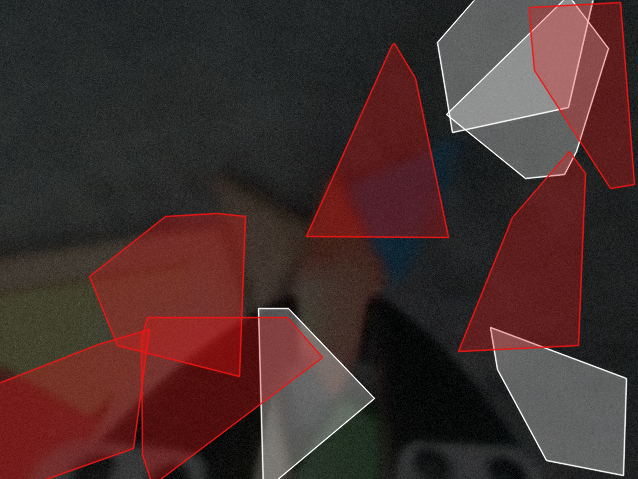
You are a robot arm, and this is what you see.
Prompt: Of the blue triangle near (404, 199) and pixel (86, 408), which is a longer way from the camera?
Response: pixel (86, 408)

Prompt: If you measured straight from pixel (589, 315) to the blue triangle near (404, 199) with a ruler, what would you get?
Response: 7.2 centimeters

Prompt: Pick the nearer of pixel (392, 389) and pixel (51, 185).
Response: pixel (392, 389)

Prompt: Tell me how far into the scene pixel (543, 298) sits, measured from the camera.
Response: 14.5 centimeters

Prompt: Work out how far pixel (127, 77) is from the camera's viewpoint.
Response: 13.8 centimeters

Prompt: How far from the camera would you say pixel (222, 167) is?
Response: 14.3 centimeters

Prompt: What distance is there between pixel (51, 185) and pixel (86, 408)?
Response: 8.4 centimeters

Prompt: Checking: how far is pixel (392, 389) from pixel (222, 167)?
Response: 8.6 centimeters

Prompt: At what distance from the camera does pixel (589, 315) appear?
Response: 14.5 centimeters

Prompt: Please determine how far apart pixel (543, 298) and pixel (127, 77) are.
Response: 14.6 centimeters

